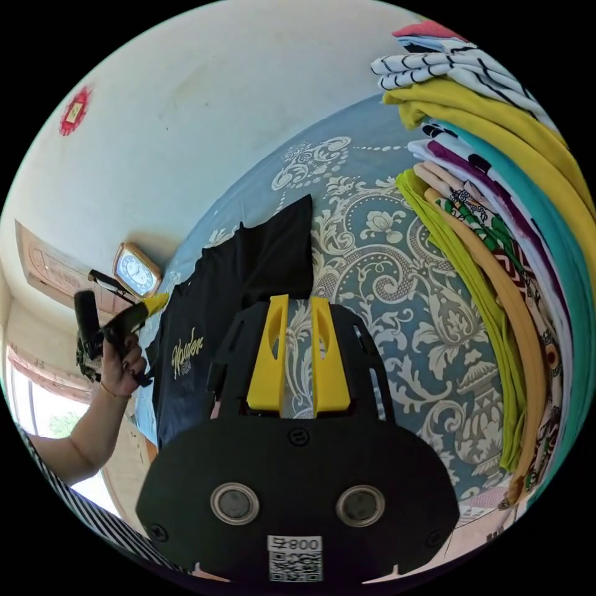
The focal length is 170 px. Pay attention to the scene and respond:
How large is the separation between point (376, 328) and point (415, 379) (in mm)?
66

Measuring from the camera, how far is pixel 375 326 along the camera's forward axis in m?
0.17

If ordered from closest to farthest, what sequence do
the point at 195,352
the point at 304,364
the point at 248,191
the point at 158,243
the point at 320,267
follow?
the point at 304,364 < the point at 320,267 < the point at 195,352 < the point at 248,191 < the point at 158,243

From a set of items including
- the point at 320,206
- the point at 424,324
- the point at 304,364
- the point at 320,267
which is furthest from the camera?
the point at 320,206

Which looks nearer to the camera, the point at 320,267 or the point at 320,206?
the point at 320,267

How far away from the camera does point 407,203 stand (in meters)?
0.19

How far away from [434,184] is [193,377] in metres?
0.55

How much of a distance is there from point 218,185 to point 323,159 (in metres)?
0.59

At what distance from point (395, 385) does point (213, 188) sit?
98.1cm

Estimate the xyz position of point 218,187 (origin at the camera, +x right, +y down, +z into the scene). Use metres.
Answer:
(-0.398, -0.559, 0.685)

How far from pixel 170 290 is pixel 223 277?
54.7 cm

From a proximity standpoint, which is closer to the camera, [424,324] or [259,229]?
[424,324]

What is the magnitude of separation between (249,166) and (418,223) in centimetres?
79.2

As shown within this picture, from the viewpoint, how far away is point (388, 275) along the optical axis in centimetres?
18.3

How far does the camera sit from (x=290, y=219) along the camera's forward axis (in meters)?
0.32

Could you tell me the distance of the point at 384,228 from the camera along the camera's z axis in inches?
8.01

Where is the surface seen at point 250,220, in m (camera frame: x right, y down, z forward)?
(-0.137, -0.226, 0.435)

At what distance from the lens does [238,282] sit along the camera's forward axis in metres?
0.34

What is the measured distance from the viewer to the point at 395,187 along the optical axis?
0.692 feet

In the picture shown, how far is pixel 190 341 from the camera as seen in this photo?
400mm

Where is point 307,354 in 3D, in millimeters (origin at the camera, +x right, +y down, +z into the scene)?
(9, 64, 210)

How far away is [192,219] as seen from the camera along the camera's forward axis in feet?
2.56

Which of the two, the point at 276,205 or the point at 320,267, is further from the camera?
the point at 276,205
